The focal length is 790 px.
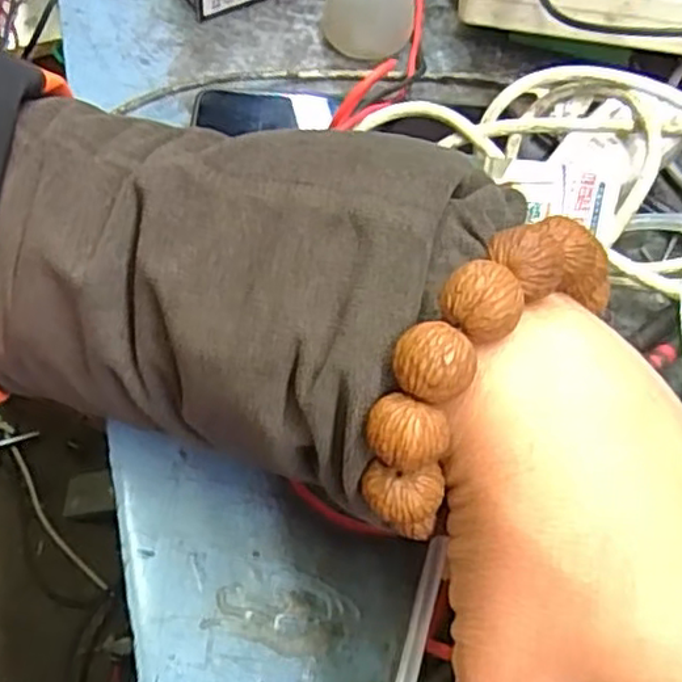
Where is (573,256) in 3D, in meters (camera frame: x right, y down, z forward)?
(0.056, -0.021, 0.197)

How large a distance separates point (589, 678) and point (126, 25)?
393 mm

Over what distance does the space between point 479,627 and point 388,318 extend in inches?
2.93

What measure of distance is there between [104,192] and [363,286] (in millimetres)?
102

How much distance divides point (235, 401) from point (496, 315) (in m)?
0.074

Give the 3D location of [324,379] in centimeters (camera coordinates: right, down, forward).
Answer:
(-0.5, 0.9, 19.1)

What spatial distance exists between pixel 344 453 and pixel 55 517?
1.016 m

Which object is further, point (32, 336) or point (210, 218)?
point (32, 336)

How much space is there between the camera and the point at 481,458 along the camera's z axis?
18.3 cm

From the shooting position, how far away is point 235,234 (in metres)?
0.216

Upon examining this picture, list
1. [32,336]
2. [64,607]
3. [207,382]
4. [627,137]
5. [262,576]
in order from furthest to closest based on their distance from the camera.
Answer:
[64,607], [627,137], [262,576], [32,336], [207,382]

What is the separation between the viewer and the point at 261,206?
216 millimetres

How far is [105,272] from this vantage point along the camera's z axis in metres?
0.232

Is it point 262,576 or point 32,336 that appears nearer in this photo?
point 32,336

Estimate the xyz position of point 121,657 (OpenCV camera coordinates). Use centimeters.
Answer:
(-28.0, 39.6, 98.4)

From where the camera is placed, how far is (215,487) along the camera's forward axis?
0.314 metres

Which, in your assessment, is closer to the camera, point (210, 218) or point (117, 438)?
point (210, 218)

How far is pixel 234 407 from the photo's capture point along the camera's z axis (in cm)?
21.1

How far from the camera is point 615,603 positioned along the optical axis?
0.174 m

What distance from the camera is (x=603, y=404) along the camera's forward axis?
0.599 feet

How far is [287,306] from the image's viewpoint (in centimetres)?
19.8

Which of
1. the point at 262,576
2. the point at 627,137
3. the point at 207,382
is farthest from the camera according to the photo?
the point at 627,137

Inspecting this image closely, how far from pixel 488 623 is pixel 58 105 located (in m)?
0.226
